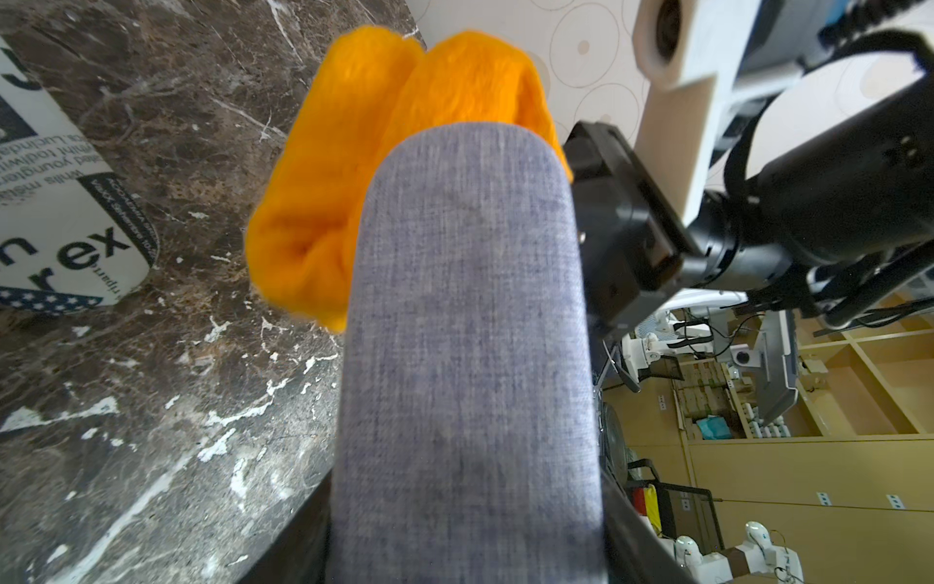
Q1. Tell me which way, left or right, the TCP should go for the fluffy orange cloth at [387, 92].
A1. The fluffy orange cloth at [387, 92] is positioned to the gripper's left.

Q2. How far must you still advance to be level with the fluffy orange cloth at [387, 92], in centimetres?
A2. Measured along the approach axis, the fingertips are short of the fluffy orange cloth at [387, 92] by 8.2 centimetres.

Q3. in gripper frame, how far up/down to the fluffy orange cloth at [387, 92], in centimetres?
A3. For the arm to point straight at the fluffy orange cloth at [387, 92], its up/down shift in the gripper frame is 9.5 centimetres up.

